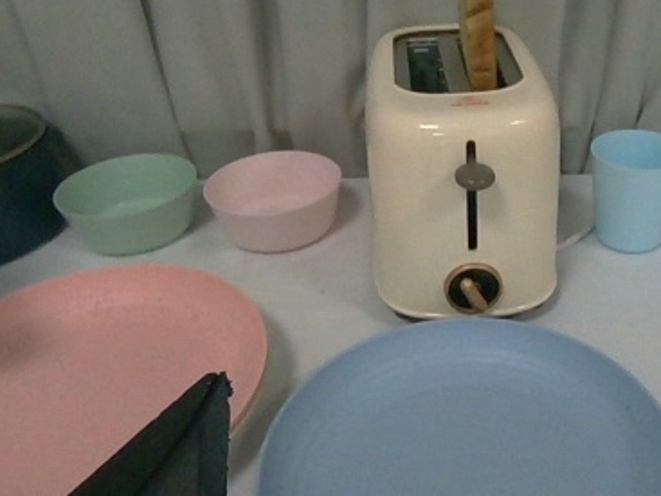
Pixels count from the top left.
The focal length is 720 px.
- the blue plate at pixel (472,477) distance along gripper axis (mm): 197
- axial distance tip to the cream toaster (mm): 327
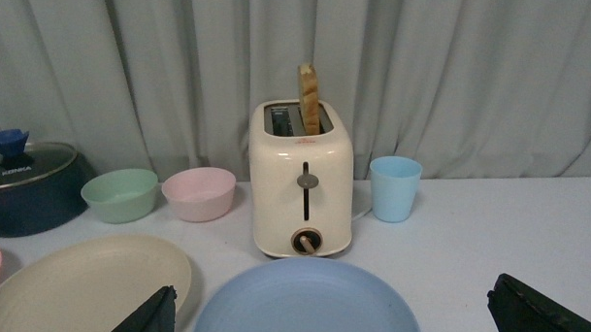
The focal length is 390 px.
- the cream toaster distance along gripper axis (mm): 328
